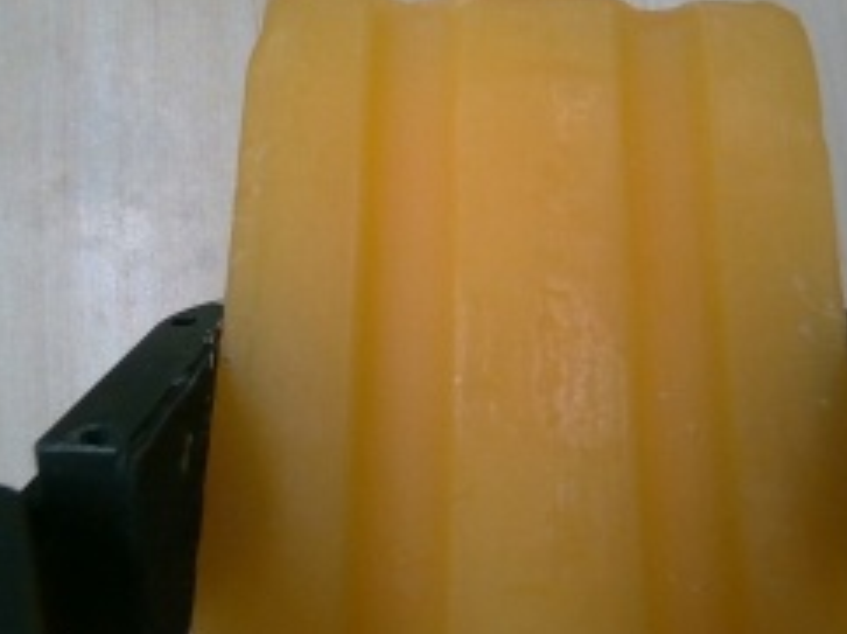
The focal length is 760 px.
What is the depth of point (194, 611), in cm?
7.6
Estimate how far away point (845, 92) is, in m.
0.20
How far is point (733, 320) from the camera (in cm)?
8.0
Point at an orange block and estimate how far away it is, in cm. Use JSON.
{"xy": [537, 488], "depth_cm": 7.6}
